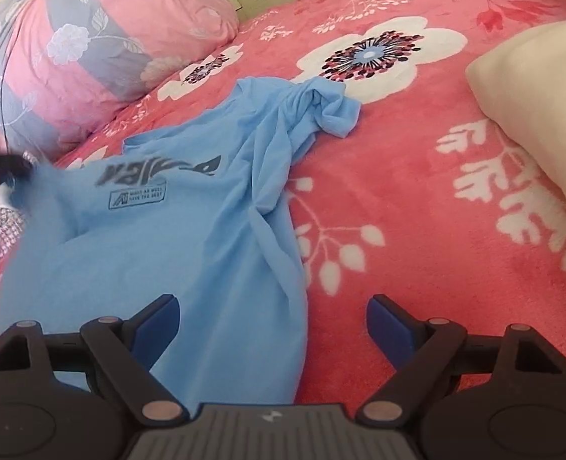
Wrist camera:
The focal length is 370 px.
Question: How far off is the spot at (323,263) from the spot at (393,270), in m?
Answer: about 0.042 m

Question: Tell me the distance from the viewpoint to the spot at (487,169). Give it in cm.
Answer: about 20.0 cm

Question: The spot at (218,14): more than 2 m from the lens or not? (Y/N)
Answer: N

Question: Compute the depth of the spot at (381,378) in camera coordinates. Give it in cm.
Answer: about 14.5 cm

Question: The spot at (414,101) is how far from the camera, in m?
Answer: about 0.293 m

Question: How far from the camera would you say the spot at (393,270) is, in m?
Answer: about 0.183 m

